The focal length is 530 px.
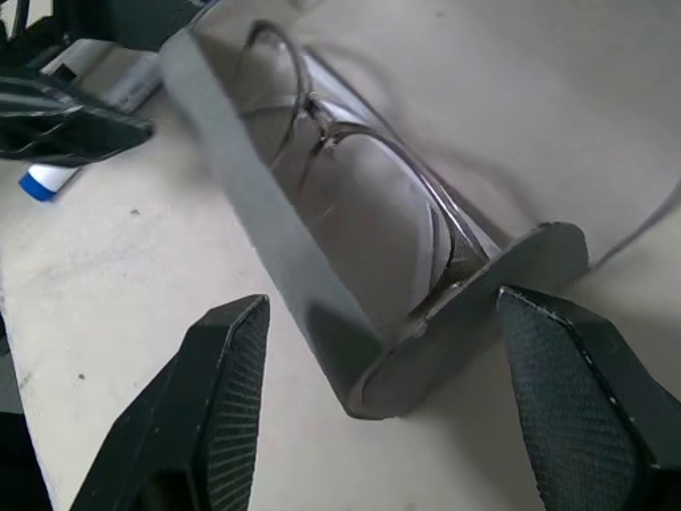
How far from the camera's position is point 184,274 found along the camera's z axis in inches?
6.69

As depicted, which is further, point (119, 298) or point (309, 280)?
point (119, 298)

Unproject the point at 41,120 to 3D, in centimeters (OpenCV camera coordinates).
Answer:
(-7.3, -3.3, 12.8)

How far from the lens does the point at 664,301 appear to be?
0.341 feet

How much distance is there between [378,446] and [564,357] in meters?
0.054

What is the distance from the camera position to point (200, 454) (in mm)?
60

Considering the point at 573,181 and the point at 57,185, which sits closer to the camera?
the point at 573,181

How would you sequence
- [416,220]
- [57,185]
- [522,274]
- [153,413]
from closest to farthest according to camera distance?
1. [153,413]
2. [522,274]
3. [416,220]
4. [57,185]

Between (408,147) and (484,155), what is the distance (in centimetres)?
2.3

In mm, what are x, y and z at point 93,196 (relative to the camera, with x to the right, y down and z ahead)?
(-101, -24, 216)

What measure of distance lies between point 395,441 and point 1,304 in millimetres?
178

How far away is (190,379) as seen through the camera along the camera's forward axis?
69 millimetres

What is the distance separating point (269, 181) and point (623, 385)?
0.318 ft

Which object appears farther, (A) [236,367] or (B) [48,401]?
(B) [48,401]

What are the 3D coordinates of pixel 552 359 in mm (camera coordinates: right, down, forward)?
(32, 16, 80)

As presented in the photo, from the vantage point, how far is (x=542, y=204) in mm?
125

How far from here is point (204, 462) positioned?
0.060 m

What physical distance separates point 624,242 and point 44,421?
0.575 ft

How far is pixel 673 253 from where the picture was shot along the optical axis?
10.7 cm

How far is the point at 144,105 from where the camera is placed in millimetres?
231

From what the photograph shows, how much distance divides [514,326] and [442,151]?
0.062m

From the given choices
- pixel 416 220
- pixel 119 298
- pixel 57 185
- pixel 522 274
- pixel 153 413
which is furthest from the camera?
pixel 57 185

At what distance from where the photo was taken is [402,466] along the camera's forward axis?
0.112 m
